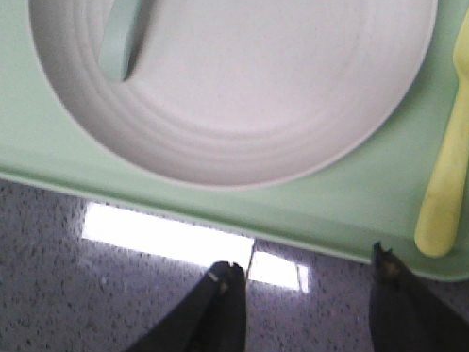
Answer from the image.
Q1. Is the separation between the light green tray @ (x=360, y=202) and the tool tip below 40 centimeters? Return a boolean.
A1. true

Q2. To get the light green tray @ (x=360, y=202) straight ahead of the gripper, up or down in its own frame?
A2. down

